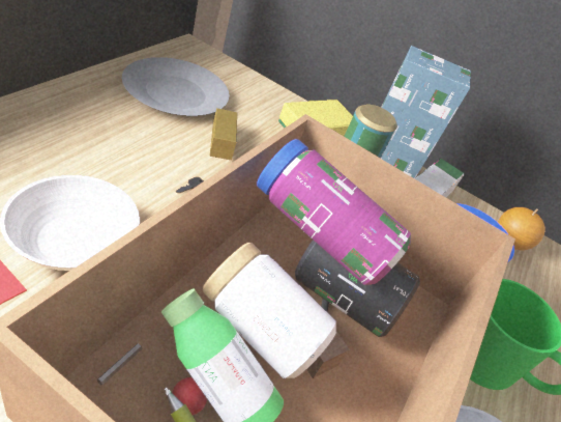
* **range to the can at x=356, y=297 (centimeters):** 45.9
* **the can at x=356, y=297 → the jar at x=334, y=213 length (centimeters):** 9.9
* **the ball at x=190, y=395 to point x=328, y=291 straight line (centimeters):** 16.8
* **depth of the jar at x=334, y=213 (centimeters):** 40.8
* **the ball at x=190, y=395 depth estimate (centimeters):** 37.0
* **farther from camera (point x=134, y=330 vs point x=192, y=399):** point x=134, y=330
